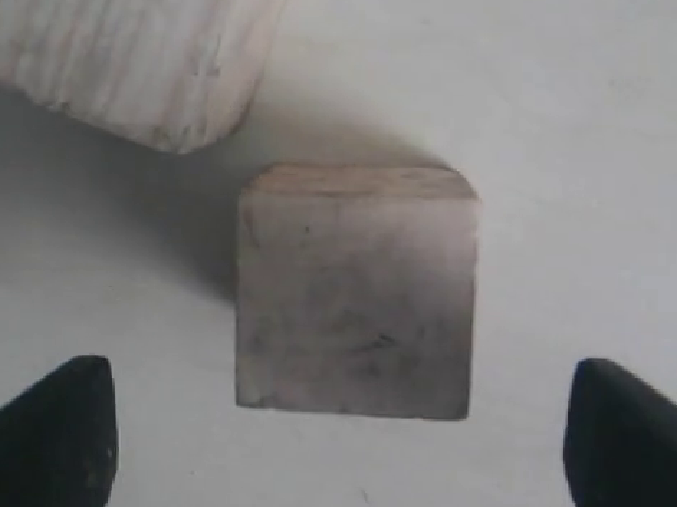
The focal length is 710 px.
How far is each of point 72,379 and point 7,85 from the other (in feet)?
0.146

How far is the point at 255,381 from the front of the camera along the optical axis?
0.119 meters

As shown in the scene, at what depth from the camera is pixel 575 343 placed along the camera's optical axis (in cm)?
16.1

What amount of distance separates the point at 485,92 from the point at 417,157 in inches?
0.78

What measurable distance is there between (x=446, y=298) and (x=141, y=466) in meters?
0.097

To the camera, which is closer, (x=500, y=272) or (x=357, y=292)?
(x=357, y=292)

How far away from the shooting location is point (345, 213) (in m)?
0.113

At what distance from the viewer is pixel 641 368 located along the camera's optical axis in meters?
0.162

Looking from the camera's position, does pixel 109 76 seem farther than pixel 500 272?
No

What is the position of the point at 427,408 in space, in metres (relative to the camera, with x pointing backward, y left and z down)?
(-0.119, -0.015, 0.026)

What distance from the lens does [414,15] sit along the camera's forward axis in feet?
0.480

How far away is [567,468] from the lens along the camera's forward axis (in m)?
0.123

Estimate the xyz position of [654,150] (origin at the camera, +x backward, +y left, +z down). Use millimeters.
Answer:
(-151, -67, -22)

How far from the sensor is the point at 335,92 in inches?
5.93

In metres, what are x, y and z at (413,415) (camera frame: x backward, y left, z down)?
(-0.119, -0.012, 0.027)

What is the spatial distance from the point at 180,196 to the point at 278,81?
0.110ft

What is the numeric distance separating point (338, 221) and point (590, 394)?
0.155ft

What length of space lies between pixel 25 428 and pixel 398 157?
0.091m

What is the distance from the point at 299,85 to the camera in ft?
0.494

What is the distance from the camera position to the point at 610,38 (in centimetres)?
14.6

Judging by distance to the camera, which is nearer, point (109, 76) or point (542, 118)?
point (109, 76)
